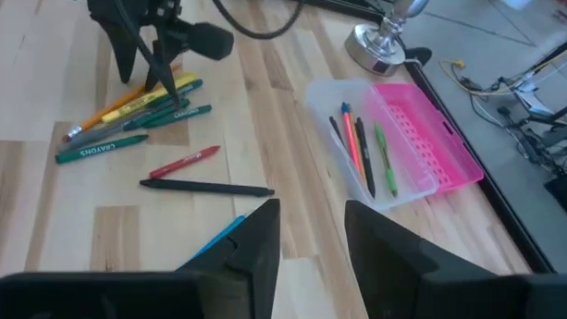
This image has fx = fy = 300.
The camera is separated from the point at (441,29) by 138.9 inches.
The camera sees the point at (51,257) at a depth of 9.7 inches.
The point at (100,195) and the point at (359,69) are 19.6 inches apart.
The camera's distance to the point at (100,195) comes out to 11.3 inches.
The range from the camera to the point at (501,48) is 148.8 inches.
